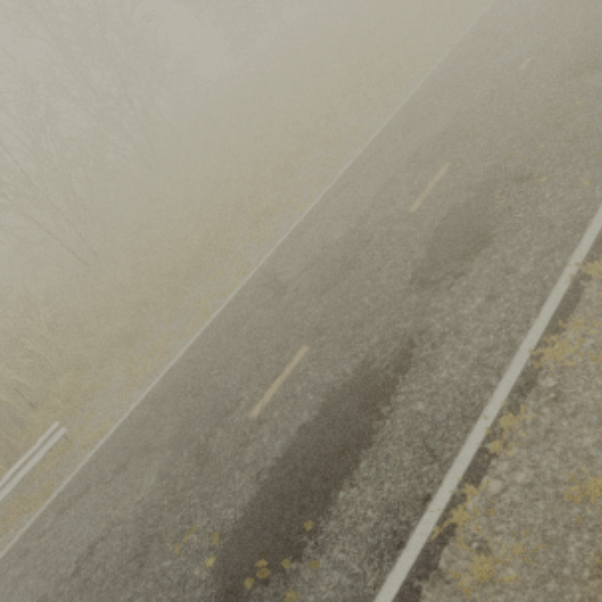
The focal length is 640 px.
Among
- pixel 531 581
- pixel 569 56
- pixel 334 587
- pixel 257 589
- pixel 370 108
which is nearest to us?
pixel 531 581

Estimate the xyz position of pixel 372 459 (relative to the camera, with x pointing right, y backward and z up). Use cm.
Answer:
(87, -799, -198)

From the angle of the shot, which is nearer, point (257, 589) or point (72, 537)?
point (257, 589)

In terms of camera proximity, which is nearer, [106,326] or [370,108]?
[106,326]

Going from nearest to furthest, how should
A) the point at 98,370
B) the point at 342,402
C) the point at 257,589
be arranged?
the point at 257,589 → the point at 342,402 → the point at 98,370

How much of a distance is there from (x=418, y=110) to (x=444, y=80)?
1.40 m

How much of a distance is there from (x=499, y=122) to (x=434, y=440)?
793 cm

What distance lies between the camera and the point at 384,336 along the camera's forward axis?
31.8 ft

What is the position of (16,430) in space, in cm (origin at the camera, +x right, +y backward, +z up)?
(-667, -1458, -301)

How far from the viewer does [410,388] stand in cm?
861

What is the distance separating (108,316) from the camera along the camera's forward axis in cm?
1707

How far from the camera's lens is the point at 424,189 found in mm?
12617

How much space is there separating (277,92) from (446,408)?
21.7 m

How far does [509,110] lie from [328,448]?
28.0ft

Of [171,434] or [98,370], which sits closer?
[171,434]

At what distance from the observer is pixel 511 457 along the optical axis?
721 cm

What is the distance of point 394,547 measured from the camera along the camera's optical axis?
6.93 meters

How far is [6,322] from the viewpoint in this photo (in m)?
18.8

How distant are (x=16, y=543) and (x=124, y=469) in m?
2.38

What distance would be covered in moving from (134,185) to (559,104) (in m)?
20.6

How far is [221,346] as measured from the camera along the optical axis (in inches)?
483

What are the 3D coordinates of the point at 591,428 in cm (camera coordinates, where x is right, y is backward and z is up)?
(310, -701, -137)

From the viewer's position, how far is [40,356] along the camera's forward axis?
1632cm
